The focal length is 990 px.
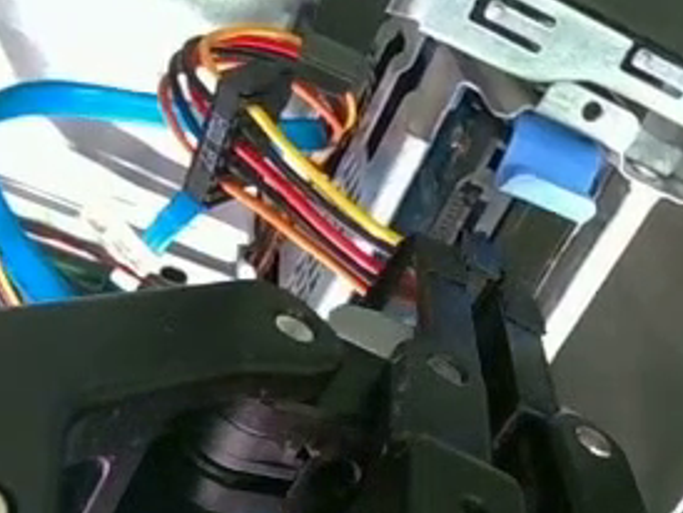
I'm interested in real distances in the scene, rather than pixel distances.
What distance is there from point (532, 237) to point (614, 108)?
0.028 m

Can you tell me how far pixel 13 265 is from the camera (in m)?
0.163

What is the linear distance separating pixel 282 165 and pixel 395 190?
21 millimetres

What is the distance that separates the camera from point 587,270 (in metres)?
0.178

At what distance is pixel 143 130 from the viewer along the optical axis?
325mm

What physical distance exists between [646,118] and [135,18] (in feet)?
0.622

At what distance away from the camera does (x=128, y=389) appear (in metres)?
0.088

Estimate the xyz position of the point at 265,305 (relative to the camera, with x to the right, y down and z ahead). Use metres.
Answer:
(-0.008, 0.006, 0.111)

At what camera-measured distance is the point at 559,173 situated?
16.5cm

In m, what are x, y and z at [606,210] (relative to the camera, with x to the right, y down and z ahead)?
(0.047, -0.008, 0.175)

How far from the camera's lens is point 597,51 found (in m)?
0.146

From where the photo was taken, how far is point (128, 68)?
0.316 metres

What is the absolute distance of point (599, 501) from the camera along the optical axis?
0.355ft

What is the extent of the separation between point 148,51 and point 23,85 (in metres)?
0.128

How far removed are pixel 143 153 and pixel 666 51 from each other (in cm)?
21.5

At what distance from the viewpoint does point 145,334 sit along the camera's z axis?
0.096m

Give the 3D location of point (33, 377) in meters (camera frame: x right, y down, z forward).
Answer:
(-0.026, 0.010, 0.084)

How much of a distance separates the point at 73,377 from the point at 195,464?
27 millimetres
